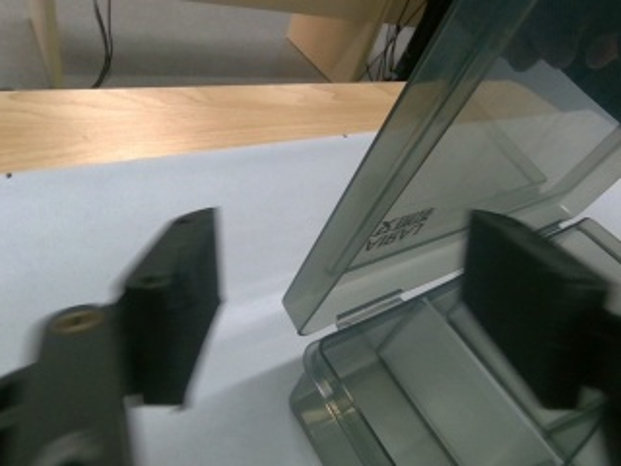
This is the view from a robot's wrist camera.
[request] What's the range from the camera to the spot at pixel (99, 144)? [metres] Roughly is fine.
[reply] 0.25 m.
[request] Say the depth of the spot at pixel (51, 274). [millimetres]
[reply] 159 mm.
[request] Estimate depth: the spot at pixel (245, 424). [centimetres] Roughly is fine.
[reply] 14 cm.
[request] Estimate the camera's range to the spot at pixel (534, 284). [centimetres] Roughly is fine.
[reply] 8 cm.
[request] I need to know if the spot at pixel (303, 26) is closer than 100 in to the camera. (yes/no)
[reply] Yes.
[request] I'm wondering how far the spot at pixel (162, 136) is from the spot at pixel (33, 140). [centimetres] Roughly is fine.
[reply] 7 cm.
